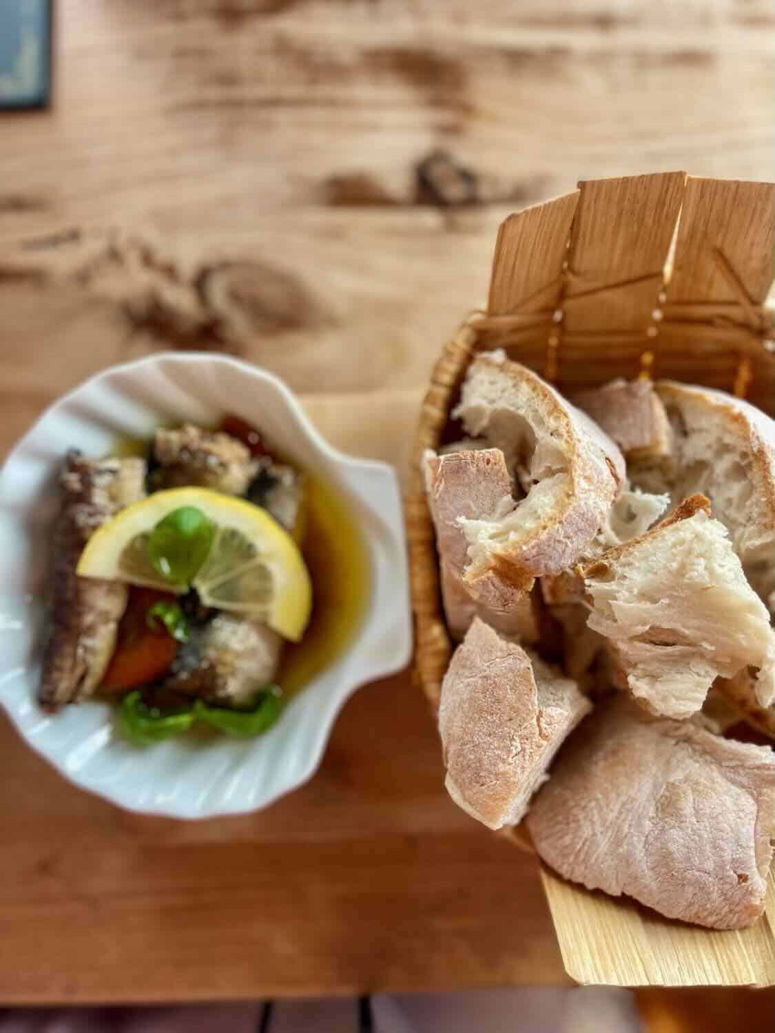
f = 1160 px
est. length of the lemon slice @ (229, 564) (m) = 0.070
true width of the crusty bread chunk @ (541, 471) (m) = 0.055
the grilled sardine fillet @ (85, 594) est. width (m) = 0.023
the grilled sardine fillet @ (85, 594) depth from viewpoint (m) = 0.365
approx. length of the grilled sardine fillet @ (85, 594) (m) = 0.077
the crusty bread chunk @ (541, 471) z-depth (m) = 0.309
